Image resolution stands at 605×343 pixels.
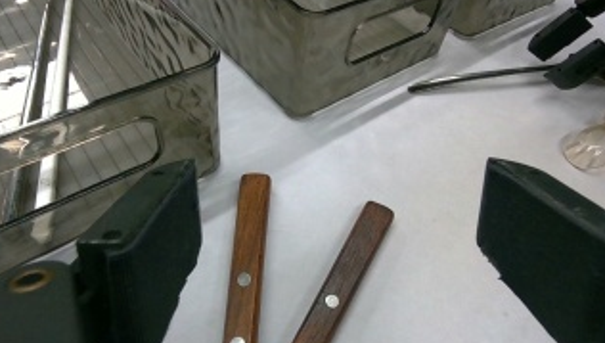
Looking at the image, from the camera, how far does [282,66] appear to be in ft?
0.81

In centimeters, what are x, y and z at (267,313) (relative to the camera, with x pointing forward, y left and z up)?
(18.8, 1.6, -6.3)

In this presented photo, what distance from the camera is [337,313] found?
7.20 inches

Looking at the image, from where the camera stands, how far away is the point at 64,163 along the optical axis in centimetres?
22.2

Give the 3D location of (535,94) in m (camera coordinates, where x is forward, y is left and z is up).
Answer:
(0.309, -0.176, 0.058)

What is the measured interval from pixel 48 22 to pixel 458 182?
305 mm

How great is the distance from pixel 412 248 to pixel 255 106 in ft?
0.43

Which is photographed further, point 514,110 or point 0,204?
point 514,110

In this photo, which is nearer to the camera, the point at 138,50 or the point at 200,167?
the point at 200,167

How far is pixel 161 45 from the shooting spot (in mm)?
231

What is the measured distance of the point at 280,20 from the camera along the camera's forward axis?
0.736ft

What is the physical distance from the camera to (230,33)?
279 mm

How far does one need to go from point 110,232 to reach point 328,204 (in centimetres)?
16.6

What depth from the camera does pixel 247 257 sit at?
194 mm

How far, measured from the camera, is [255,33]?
252 mm

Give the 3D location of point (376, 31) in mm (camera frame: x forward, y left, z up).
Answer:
(328, -59, 112)

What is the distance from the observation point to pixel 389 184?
241mm

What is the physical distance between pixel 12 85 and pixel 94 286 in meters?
0.25

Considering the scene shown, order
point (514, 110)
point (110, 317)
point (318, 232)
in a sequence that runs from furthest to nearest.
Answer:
point (514, 110) > point (318, 232) > point (110, 317)

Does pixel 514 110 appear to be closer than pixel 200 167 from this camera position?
No

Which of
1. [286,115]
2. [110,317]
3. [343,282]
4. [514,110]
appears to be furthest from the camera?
[514,110]

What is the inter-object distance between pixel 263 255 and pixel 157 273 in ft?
0.41

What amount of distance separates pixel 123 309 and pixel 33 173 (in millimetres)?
186
